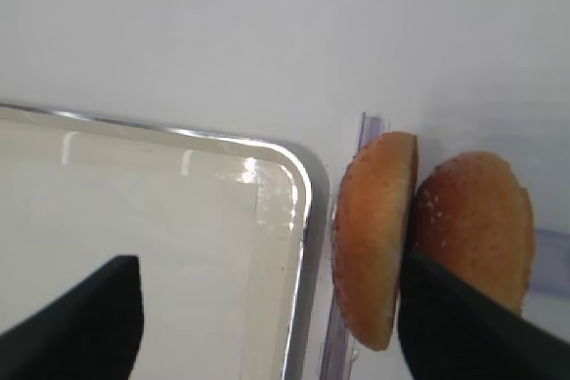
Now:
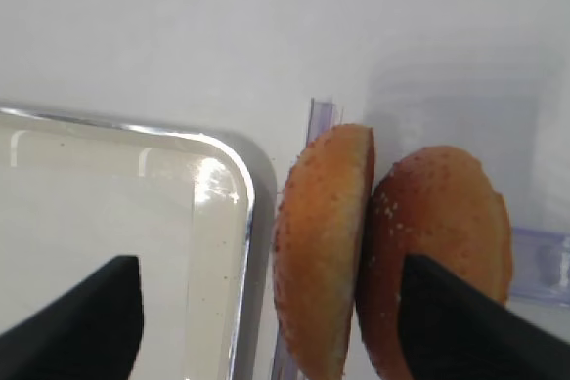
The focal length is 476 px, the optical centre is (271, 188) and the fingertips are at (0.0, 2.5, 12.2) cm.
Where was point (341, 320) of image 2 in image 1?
[391, 284]
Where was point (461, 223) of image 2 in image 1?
[491, 210]
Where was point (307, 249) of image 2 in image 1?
[363, 226]
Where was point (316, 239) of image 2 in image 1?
[370, 218]
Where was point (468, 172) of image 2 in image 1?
[498, 171]
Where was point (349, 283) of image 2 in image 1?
[398, 253]
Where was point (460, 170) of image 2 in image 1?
[491, 169]
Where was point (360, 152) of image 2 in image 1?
[406, 151]
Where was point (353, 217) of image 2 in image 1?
[401, 200]
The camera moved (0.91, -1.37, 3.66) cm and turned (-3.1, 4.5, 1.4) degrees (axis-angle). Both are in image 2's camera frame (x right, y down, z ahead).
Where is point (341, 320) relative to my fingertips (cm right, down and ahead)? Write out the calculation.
In image 1: (391, 284)
Lens distortion: small
Corrected for the turn = (391, 284) rotated by (3.1, -4.5, -1.4) degrees = (353, 254)
Parallax in y = 254 - 320 = -66 px
Pixels from centre = 254 - 188 = 66 px
Depth = (focal length * move down - pixels from centre * move ahead) / parallax = (476 * (-1.37) - 66 * 3.66) / (-66) = (-652.12 - 241.56) / (-66) = -893.68 / (-66) = 13.5 cm
Right of the camera = (x - centre x) * depth / focal length = (341 - 271) * 13.5 / 476 = 2.0 cm
Down from the camera = (y - centre y) * depth / focal length = (320 - 188) * 13.5 / 476 = 3.7 cm
Offset = (right, down, depth) - fingertips = (2.0, 3.7, 13.5) - (0.0, 2.5, 12.2) = (2.0, 1.2, 1.3) cm
Between the fingers? maybe
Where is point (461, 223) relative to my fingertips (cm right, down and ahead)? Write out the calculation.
In image 1: (491, 210)
Lens distortion: small
Corrected for the turn = (491, 210) rotated by (3.1, -4.5, -1.4) degrees = (447, 179)
Parallax in y = 179 - 223 = -44 px
Pixels from centre = 179 - 188 = -9 px
Depth = (focal length * move down - pixels from centre * move ahead) / parallax = (476 * (-1.37) - (-9) * 3.66) / (-44) = (-652.12 - (-32.94)) / (-44) = -619.18 / (-44) = 14.1 cm
Right of the camera = (x - centre x) * depth / focal length = (461 - 271) * 14.1 / 476 = 5.6 cm
Down from the camera = (y - centre y) * depth / focal length = (223 - 188) * 14.1 / 476 = 1.0 cm
Offset = (right, down, depth) - fingertips = (5.6, 1.0, 14.1) - (0.0, 2.5, 12.2) = (5.6, -1.5, 1.9) cm
Between the fingers? no
